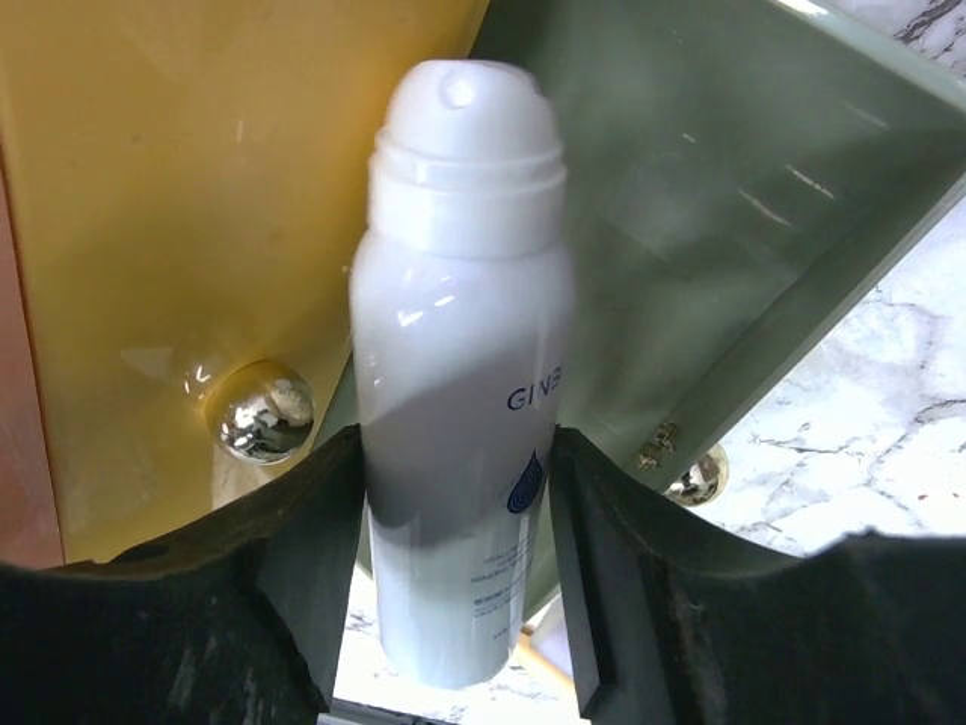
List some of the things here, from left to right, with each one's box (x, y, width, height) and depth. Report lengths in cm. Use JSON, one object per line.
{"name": "yellow drawer", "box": [0, 0, 486, 560], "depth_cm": 8.0}
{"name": "green drawer", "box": [474, 0, 492, 489], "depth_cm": 17.0}

